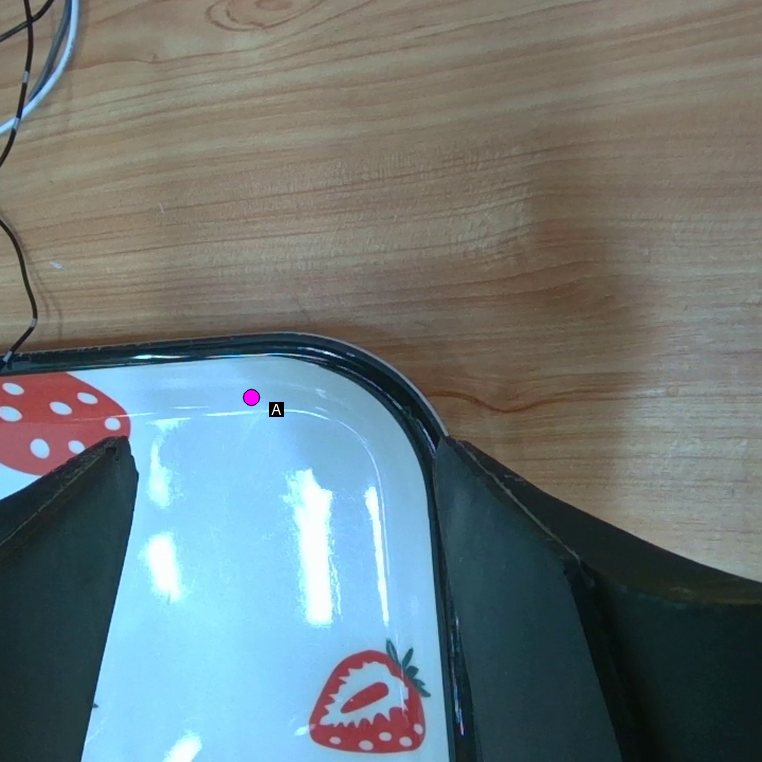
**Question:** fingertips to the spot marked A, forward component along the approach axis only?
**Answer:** 3.3 centimetres

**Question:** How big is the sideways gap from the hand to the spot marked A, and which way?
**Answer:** 0.8 centimetres left

